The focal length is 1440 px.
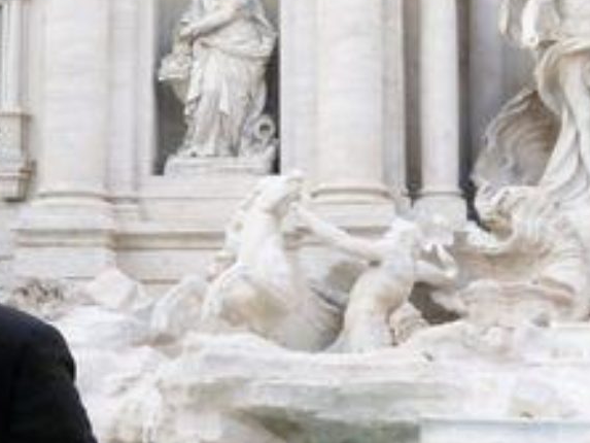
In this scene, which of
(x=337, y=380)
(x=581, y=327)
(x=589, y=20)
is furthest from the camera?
(x=589, y=20)

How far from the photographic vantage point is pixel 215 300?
1314 cm

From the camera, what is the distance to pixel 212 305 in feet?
43.0

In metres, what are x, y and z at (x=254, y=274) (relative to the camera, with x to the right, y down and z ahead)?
(-0.37, 0.49, 13.25)

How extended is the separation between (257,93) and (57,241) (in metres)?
3.03

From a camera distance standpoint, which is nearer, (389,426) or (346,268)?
(389,426)

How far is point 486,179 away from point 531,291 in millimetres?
2468

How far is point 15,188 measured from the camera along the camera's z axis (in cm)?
1728

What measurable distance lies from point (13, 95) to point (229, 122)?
9.16 ft

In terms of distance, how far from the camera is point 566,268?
15093 mm

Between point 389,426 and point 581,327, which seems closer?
point 389,426

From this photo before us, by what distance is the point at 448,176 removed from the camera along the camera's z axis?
55.3 feet

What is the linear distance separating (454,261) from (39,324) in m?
13.1

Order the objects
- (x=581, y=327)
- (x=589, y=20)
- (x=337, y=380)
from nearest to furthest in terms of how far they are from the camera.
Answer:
(x=337, y=380) → (x=581, y=327) → (x=589, y=20)

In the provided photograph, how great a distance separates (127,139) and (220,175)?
126 cm

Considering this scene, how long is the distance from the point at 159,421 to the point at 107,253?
584 centimetres

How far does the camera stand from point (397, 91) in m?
17.1

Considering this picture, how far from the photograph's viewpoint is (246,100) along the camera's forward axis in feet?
56.4

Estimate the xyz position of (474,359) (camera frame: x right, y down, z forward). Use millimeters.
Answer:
(1511, 1163, 12267)

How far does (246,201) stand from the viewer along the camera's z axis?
551 inches

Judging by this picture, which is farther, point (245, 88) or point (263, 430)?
point (245, 88)

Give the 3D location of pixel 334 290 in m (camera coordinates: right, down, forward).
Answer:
(0.40, 0.70, 14.83)

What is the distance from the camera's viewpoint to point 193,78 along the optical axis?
17.1 meters
